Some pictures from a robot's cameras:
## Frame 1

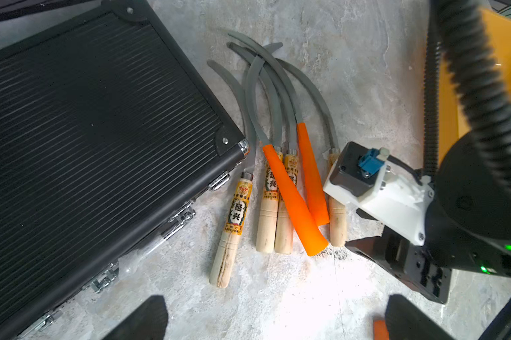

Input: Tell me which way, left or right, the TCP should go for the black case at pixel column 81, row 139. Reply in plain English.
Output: Confirmed: left.
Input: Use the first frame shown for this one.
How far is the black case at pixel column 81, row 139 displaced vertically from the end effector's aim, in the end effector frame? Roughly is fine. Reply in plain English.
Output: Should be 2 centimetres up.
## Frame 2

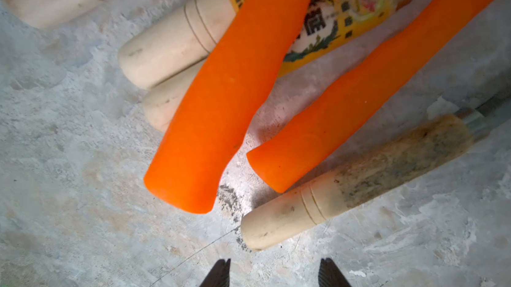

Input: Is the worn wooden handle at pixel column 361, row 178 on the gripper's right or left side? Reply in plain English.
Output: The answer is right.
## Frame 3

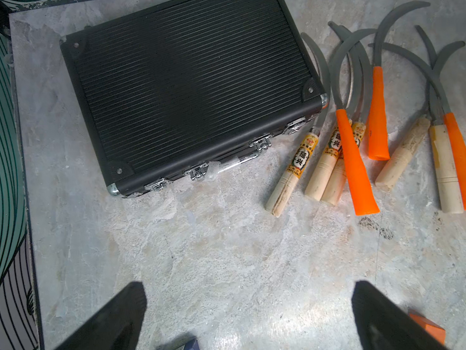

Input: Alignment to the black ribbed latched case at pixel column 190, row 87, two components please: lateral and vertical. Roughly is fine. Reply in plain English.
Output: Roughly 7 centimetres to the left and 5 centimetres up.
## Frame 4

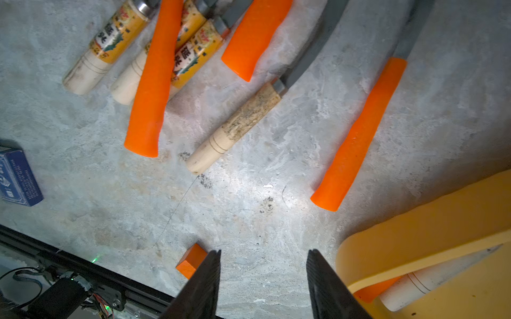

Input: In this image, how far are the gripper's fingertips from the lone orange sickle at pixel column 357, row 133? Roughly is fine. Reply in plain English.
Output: About 13 centimetres straight-line.
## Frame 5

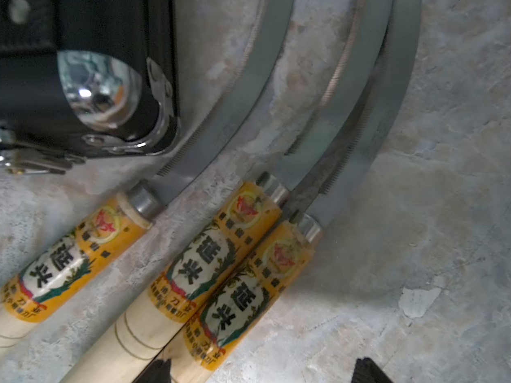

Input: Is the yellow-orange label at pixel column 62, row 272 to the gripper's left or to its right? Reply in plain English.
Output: Left.
